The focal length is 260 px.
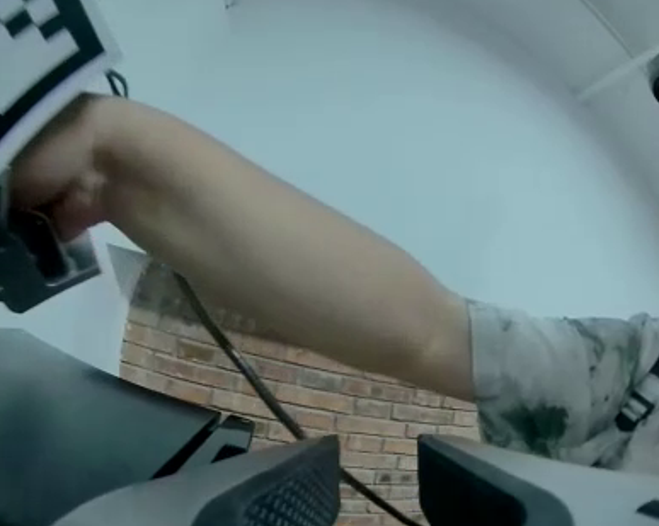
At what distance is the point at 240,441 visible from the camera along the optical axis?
0.200 m

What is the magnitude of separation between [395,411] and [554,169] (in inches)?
48.95

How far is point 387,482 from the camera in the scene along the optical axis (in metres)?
0.642

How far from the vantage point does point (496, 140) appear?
0.842m

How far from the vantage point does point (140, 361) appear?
0.639 metres

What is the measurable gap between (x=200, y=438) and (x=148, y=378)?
621 mm

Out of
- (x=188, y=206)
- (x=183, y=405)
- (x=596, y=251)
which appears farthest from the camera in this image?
(x=596, y=251)

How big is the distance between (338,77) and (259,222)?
86.2cm

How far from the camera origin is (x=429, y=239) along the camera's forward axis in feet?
2.279

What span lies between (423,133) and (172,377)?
1.048m

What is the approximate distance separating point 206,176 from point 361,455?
84.1cm

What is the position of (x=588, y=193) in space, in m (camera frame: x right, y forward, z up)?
(1.295, 0.928, 0.429)

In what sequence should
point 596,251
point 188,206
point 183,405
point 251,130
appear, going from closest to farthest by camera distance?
point 188,206 → point 183,405 → point 251,130 → point 596,251

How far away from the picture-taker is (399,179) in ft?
2.355

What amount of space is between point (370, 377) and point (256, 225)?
708 millimetres

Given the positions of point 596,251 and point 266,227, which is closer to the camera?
point 266,227

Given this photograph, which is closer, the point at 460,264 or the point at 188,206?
the point at 188,206

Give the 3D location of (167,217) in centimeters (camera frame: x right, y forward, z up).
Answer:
(-8.6, 13.1, 2.6)

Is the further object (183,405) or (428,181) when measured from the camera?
(428,181)

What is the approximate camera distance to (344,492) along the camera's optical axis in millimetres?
620

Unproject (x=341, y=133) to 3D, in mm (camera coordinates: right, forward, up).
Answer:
(25, 720, 372)

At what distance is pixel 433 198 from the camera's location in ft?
2.381

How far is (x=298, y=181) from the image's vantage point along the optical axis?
66.7 centimetres
